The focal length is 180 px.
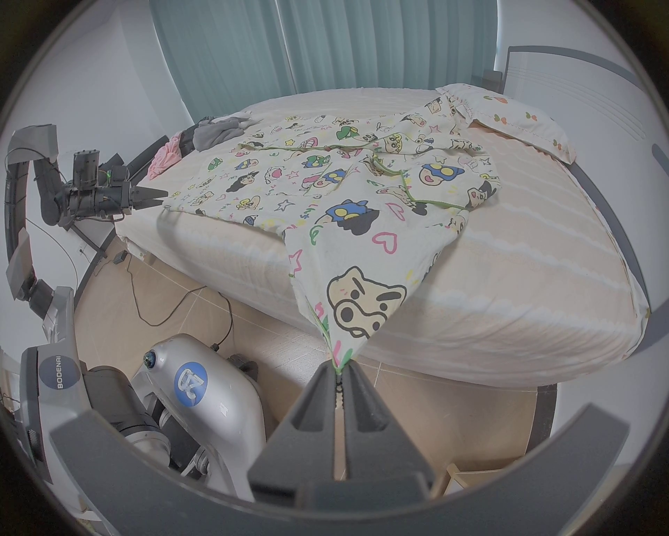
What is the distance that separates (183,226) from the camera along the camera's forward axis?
0.273m

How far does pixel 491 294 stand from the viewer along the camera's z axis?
0.141 metres

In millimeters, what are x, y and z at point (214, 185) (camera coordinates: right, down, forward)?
(-245, -171, 309)

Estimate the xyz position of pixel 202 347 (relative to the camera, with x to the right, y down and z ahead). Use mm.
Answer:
(-309, 186, 346)

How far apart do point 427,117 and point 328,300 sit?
446mm

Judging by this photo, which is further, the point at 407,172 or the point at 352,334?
the point at 407,172

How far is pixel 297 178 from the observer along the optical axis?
0.861 ft

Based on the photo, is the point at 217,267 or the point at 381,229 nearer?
the point at 381,229

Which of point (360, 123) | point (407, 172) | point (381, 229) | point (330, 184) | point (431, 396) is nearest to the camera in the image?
point (381, 229)

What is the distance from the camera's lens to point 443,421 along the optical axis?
1.186ft

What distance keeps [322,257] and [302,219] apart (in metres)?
0.066

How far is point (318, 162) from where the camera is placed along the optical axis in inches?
10.93

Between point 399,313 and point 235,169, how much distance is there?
418 mm

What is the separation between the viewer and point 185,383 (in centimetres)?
26.9

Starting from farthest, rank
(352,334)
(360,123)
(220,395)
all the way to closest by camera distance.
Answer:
(360,123)
(220,395)
(352,334)

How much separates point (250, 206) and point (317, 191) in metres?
0.103

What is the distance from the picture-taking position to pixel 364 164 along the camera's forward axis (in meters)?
0.220

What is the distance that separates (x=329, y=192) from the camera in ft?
0.662

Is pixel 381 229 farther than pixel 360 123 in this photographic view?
No

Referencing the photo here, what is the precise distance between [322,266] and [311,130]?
1.420 ft

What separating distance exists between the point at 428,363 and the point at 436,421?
12.47 inches

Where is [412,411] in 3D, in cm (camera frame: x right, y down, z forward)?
(21.5, 39.4, 39.3)
